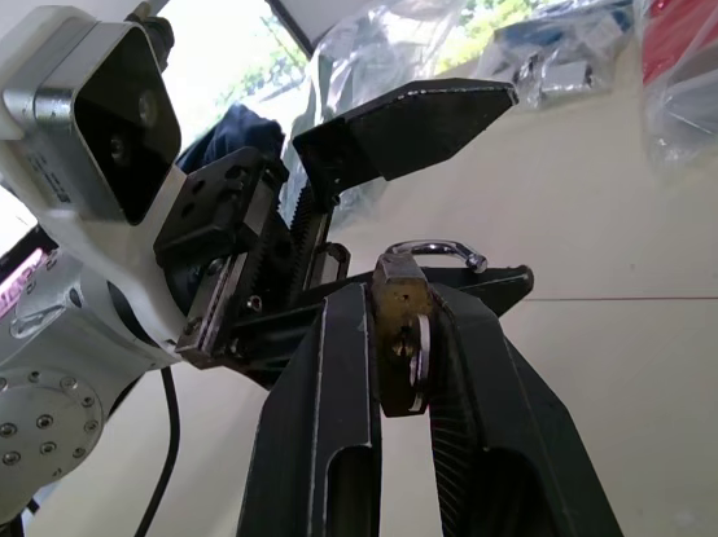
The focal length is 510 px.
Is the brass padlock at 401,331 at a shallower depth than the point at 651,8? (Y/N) Y
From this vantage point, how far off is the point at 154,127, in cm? 13.5 centimeters
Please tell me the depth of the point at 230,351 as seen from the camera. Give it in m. 0.141 meters
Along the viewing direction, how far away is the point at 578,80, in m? 0.394 meters
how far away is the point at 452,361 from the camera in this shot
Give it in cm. 7.3 centimeters
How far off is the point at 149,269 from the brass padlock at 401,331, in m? 0.089 meters
